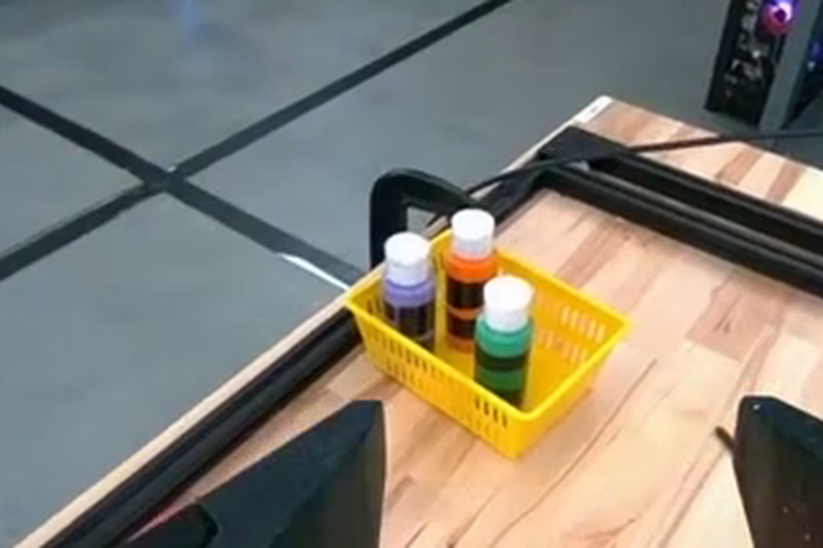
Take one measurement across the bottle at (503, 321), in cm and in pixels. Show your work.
True span ≈ 7.5 cm
Edge pixels: (500, 395), (506, 275)
Apparent span = √((506 - 500)² + (395 - 275)²) = 120 px
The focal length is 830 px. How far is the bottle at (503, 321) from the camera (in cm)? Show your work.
Distance = focal length × true span / apparent span = 830 × 7.5 / 120 = 51.9 cm
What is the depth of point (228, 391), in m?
0.523
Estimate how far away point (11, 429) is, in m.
1.564
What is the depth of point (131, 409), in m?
1.616
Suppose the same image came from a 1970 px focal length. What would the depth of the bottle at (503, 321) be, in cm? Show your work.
Distance = focal length × true span / apparent span = 1970 × 7.5 / 120 = 123.1 cm
